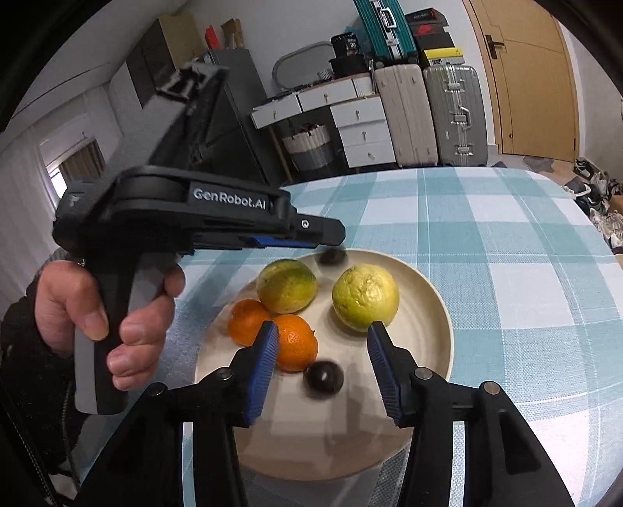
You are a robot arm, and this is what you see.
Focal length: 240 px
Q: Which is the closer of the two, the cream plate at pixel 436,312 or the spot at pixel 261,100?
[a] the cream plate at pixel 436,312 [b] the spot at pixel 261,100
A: a
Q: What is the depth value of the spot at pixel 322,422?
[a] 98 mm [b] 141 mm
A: b
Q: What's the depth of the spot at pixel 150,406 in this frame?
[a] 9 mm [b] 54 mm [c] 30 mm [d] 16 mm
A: b
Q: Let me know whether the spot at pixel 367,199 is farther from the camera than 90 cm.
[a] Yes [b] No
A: b
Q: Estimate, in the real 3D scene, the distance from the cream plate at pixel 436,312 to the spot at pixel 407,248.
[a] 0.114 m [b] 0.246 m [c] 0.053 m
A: a
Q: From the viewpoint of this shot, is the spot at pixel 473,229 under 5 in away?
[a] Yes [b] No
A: b
